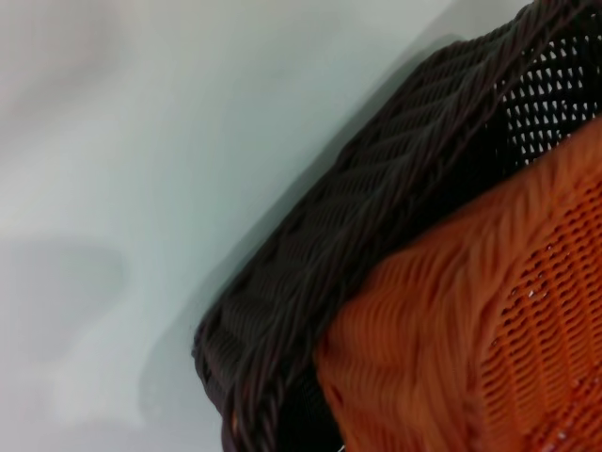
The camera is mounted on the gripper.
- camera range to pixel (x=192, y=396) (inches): 11.2
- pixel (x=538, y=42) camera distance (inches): 9.6
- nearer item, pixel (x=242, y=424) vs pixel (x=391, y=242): pixel (x=242, y=424)
